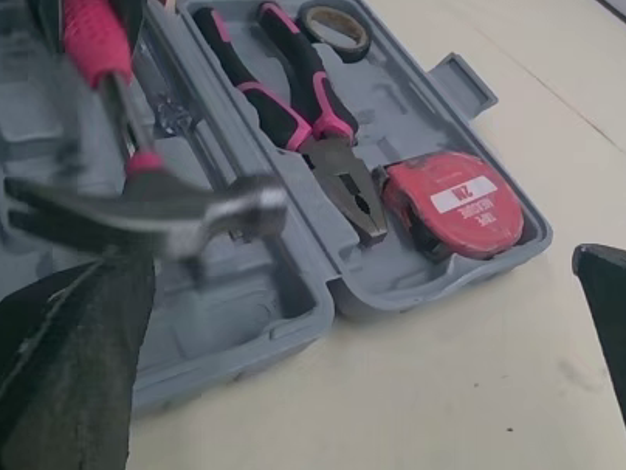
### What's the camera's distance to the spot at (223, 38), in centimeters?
29.7 centimeters

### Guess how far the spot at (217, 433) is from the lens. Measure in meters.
0.202 meters

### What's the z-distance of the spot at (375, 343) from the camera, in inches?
9.5 inches

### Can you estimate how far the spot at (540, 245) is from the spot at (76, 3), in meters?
0.217 meters

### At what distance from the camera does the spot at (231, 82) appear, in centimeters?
28.9 centimeters

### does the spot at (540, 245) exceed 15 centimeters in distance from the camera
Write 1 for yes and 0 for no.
1

